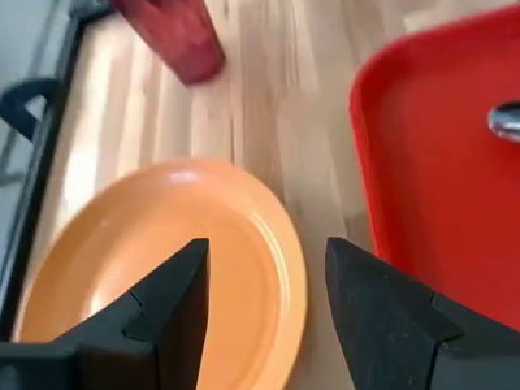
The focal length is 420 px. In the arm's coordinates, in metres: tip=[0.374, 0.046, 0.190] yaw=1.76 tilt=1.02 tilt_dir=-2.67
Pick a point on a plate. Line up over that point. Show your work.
Plate: pixel (238, 260)
Going straight down, the gripper lands at: (385, 385)
Error right in the image ≈ -0.095 m
Error up in the image ≈ 0.100 m
Image right, in the arm's axes = (cos(yaw), sin(yaw)) = (cos(1.76), sin(1.76)) = (-0.188, 0.982)
Image up, in the arm's axes = (-sin(yaw), cos(yaw)) = (-0.982, -0.188)
Move = error right × image right + error up × image up = -0.095 × (-0.188, 0.982) + 0.100 × (-0.982, -0.188) = (-0.080, -0.112) m
Goal = tip + move = (0.374, 0.046) + (-0.080, -0.112) = (0.294, -0.066) m
Distance to move = √((-0.080)² + (-0.112)²) = 0.138 m
Already lined up (within 0.02 m)? 0.138 ≥ 0.02, so no
